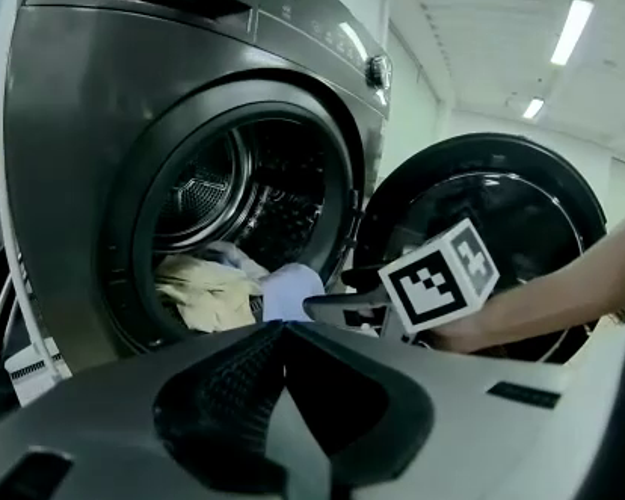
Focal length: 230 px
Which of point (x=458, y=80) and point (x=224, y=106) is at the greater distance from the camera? Point (x=458, y=80) is further.
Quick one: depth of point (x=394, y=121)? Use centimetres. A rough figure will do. I'd estimate 261 cm.
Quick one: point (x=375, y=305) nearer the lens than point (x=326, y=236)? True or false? True
